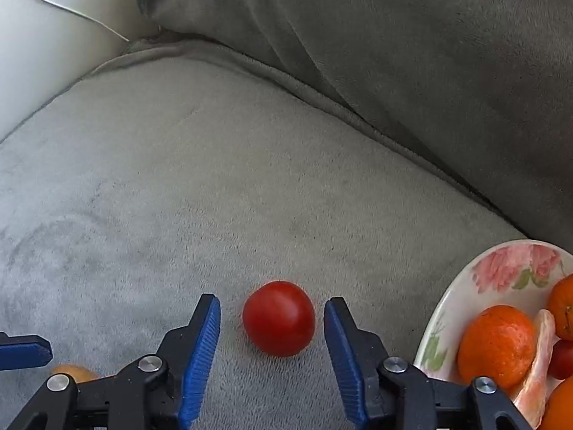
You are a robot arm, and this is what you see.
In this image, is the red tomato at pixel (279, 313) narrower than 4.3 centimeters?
Yes
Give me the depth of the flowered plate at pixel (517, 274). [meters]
0.13 meters
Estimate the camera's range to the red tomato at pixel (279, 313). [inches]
5 inches
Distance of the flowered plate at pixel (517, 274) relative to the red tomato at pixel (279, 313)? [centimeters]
13 centimeters
